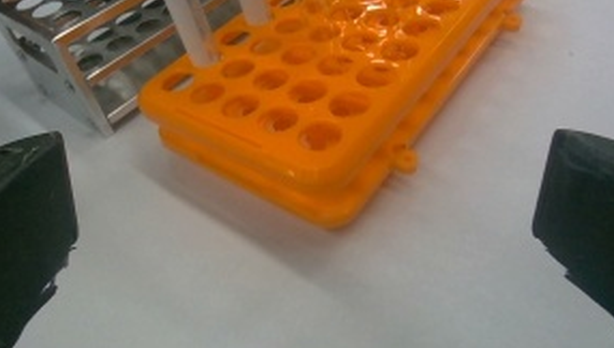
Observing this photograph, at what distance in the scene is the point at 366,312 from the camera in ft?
0.625

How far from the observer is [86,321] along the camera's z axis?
0.201 meters

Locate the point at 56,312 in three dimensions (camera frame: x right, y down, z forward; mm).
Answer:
(-113, 63, 206)

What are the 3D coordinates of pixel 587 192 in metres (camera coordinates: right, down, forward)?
(0.046, 0.003, 0.081)

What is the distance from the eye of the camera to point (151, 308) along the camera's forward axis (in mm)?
202

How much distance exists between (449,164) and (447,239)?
4.5 cm

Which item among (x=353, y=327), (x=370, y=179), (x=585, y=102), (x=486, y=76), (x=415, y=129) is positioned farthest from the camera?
(x=486, y=76)

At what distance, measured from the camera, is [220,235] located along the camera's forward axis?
0.225 metres

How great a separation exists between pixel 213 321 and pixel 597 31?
0.934 ft

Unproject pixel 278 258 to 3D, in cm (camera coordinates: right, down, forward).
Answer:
(-1.4, 3.8, 21.2)

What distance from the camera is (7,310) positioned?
0.214 feet

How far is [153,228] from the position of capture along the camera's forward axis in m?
0.233

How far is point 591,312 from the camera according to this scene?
18.1cm

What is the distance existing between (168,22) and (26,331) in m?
0.193

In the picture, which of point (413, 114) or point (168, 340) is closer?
point (168, 340)

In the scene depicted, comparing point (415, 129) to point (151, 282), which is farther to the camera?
point (415, 129)

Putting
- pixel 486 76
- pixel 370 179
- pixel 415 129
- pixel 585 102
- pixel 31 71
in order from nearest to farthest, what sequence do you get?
1. pixel 370 179
2. pixel 415 129
3. pixel 585 102
4. pixel 486 76
5. pixel 31 71

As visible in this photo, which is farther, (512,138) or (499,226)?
(512,138)

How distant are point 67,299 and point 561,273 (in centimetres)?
21.1

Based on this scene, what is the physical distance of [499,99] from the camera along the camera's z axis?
0.266 metres

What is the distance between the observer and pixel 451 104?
0.884 ft

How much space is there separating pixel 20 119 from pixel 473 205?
30.1cm

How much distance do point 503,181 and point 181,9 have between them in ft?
0.569
